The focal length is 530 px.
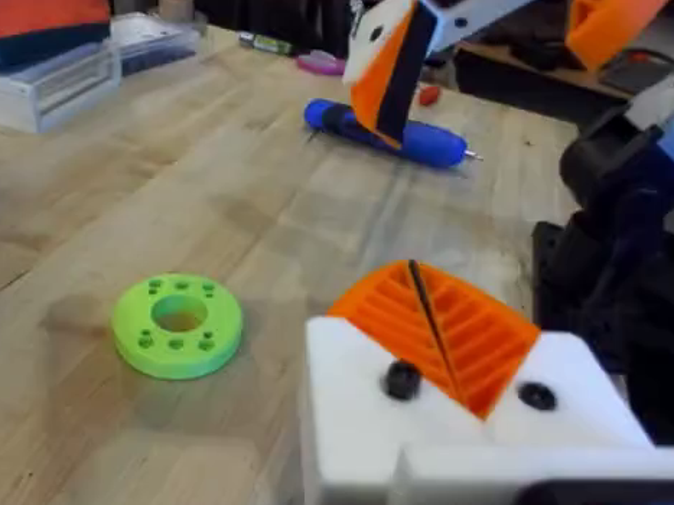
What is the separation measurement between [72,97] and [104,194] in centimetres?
19.6

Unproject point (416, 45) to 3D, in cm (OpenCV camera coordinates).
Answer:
(4.2, -11.3, 29.4)

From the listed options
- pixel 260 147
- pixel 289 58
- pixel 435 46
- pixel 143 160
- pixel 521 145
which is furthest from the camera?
pixel 289 58

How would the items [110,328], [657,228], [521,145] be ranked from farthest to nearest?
[521,145] → [657,228] → [110,328]

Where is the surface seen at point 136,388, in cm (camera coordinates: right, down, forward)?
(-12.7, 8.6, 32.1)

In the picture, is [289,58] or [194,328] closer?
[194,328]

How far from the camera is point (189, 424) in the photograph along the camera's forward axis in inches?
12.18

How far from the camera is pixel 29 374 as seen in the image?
1.017 feet

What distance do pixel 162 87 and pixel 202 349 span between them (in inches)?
19.43

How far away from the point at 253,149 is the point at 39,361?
0.365 metres

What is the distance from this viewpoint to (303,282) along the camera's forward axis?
0.441 meters

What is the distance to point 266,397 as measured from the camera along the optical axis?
33.8 cm

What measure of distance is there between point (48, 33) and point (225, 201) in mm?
292

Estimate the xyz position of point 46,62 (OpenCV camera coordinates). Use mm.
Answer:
(-328, -215, 567)

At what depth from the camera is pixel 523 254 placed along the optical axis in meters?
0.547

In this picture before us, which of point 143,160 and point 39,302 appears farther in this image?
point 143,160

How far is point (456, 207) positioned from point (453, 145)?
0.092m

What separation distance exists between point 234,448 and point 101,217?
0.256 meters

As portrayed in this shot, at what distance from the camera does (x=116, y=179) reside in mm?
503

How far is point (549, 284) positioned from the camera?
0.492m

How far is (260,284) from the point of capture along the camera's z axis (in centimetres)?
42.5

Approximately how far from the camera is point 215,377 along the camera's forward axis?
1.119 ft
